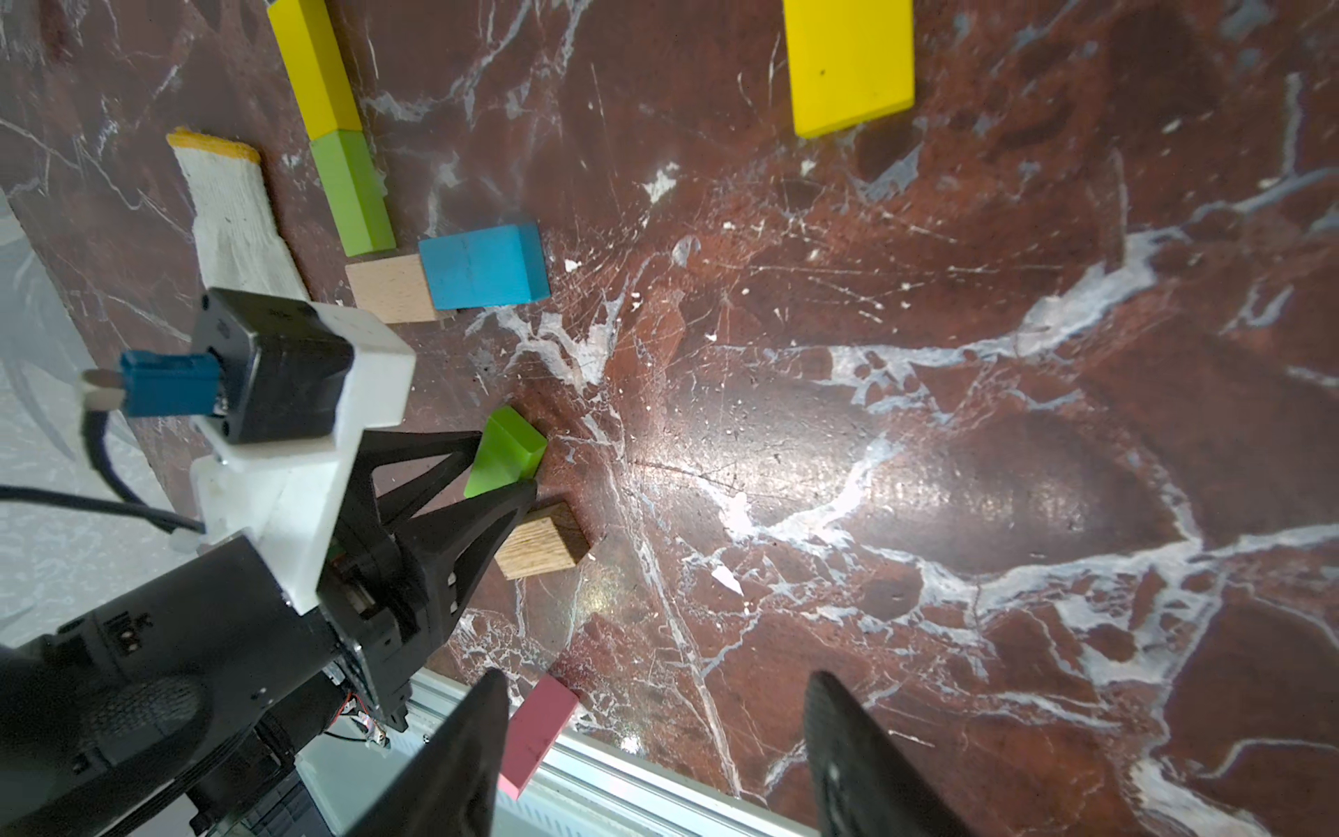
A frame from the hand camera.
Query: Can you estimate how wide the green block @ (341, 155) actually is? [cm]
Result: 2.7 centimetres
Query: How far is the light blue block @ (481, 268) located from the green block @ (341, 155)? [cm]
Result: 9.1 centimetres
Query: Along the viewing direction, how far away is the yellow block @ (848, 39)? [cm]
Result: 12.2 centimetres
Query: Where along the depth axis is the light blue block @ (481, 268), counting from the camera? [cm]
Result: 20.4 centimetres
